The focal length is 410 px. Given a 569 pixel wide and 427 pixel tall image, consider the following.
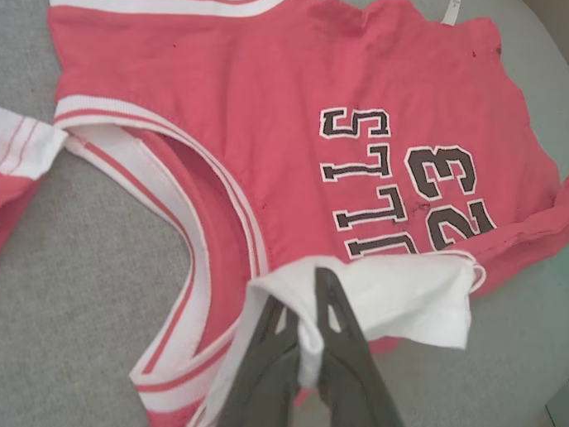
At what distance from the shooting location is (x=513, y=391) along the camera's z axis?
11.78 inches

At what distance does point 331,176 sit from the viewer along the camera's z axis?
254 mm

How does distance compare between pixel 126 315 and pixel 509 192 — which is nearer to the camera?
pixel 126 315

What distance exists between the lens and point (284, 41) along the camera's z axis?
0.272 metres

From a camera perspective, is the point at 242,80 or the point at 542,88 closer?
the point at 242,80

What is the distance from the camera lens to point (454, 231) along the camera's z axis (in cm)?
29.5

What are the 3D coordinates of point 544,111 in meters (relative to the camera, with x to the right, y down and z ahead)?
(0.304, -0.120, 0.463)

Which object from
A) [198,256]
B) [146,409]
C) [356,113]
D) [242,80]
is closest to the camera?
[146,409]

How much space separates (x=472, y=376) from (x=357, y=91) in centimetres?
22.0

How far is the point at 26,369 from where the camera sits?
0.155 m

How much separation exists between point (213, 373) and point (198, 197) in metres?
0.085

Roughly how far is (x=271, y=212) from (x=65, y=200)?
0.323 ft

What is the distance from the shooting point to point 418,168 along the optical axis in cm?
29.5

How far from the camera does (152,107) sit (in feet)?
0.683

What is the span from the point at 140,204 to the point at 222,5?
14.2 centimetres

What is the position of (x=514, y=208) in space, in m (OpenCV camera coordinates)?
(0.201, -0.005, 0.343)

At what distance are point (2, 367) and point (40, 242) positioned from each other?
5.1 centimetres

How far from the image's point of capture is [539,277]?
13.72 inches

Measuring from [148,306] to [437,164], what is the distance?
0.760 feet

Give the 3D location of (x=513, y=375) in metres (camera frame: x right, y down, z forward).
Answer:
(0.182, 0.129, 0.302)

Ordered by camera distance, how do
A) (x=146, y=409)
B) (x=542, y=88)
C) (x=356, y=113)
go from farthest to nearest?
(x=542, y=88) > (x=356, y=113) > (x=146, y=409)

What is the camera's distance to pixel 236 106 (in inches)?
9.38

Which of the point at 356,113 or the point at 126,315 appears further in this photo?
the point at 356,113
